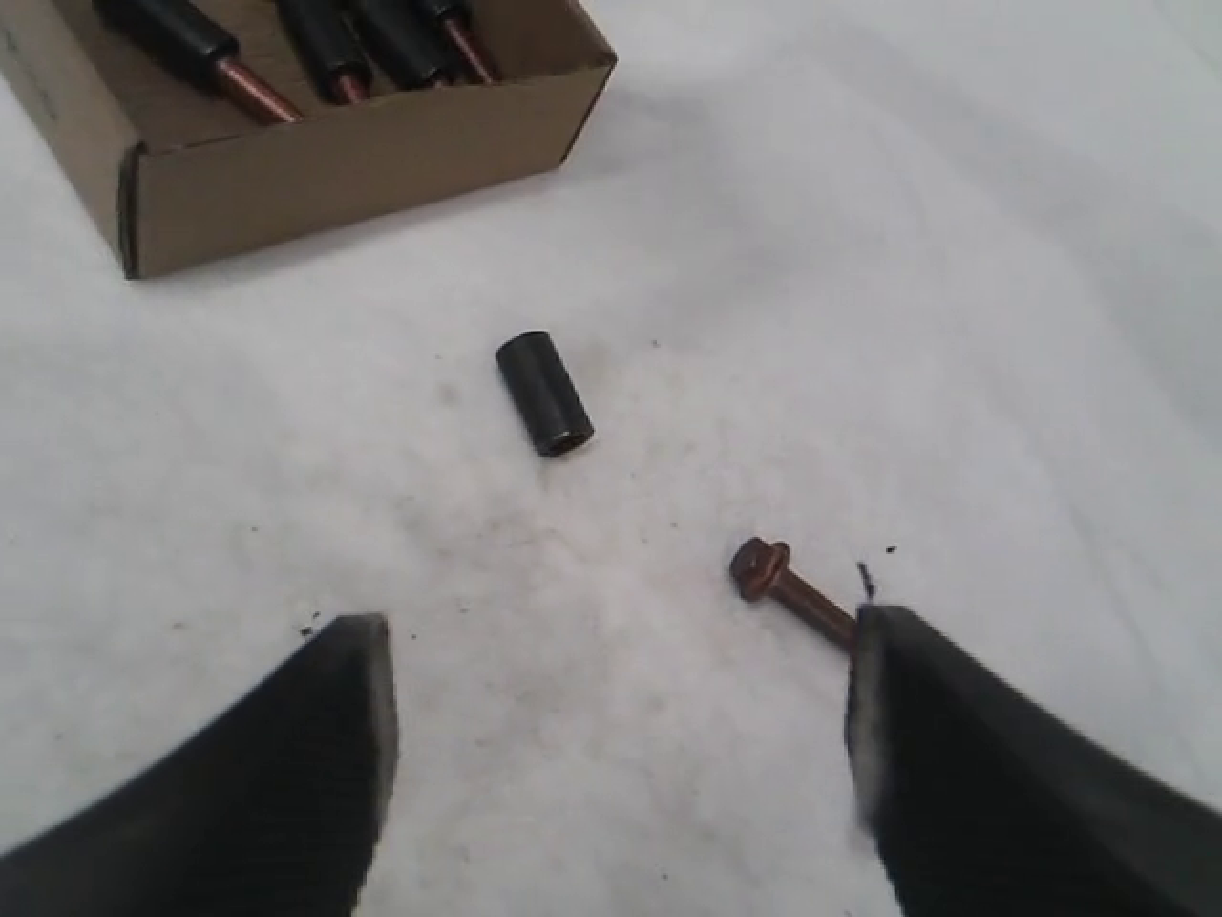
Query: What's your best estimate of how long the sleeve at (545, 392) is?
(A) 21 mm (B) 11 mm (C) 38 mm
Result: C
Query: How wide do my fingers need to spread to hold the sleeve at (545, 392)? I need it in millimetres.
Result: 18 mm.
